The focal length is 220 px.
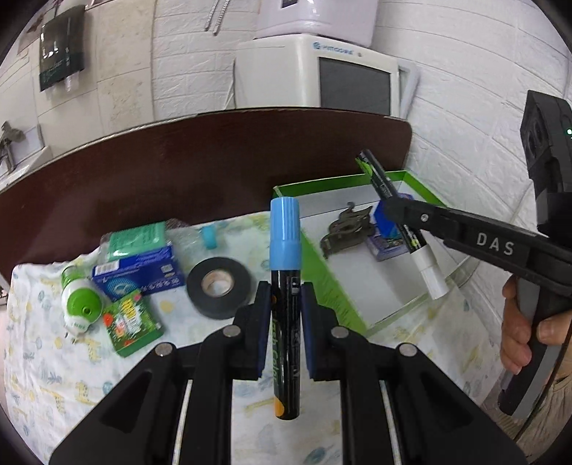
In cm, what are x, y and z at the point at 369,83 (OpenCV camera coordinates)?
(14.0, -25.1, 29.4)

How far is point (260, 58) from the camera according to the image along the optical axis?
34.4cm

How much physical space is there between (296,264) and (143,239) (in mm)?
196

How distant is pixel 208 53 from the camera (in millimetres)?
498

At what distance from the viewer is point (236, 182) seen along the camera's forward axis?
0.27 metres

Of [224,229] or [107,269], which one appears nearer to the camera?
[107,269]

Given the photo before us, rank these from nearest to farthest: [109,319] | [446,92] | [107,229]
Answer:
[109,319], [107,229], [446,92]

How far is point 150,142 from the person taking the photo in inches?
7.61

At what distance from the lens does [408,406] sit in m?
0.04

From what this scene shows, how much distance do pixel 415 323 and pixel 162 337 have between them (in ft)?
0.98

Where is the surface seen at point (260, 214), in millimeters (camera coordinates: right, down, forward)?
(-36, -26, 318)

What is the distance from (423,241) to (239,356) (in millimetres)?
132

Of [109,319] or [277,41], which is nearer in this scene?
[109,319]

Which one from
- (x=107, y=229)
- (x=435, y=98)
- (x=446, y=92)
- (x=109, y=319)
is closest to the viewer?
(x=109, y=319)

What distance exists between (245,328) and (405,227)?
11.8cm

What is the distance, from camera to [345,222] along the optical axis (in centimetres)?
29.4

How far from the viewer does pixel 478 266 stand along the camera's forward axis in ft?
0.92

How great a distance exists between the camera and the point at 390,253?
0.30 m

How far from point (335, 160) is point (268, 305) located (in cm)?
27.1

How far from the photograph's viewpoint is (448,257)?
12.47 inches

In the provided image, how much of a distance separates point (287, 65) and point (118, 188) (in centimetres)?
28.9

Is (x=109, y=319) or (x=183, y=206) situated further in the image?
(x=183, y=206)

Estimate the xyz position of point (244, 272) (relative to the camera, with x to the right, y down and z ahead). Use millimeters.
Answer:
(-47, 45, 247)
